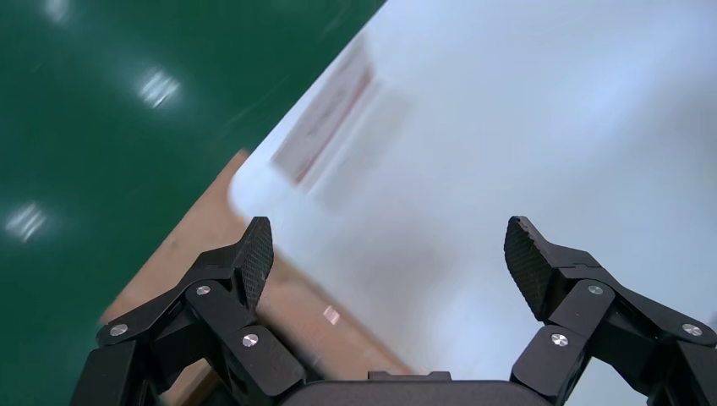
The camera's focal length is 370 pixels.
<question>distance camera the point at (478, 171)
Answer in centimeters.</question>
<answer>The point at (478, 171) sits about 50.0 cm away.</answer>
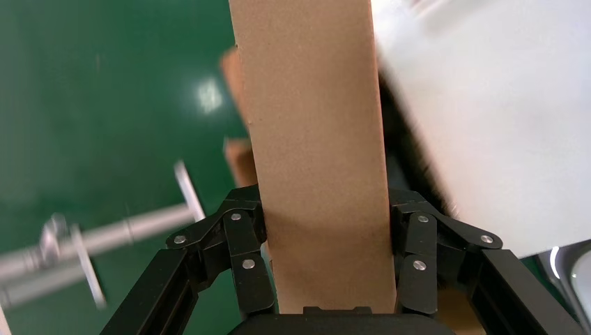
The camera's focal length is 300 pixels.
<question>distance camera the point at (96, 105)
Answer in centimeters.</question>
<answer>The point at (96, 105) sits about 96.6 cm away.</answer>
